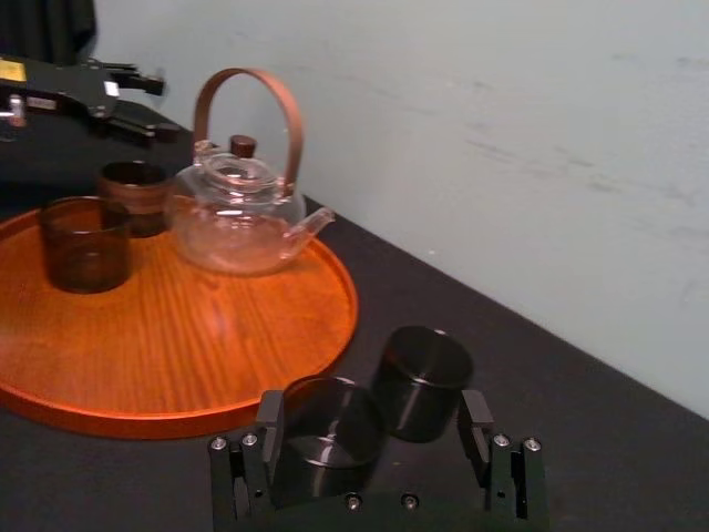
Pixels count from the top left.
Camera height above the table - 25 centimetres
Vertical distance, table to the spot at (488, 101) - 20 centimetres
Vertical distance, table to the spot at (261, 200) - 8 centimetres
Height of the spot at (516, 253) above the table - 6 centimetres
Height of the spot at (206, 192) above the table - 8 centimetres
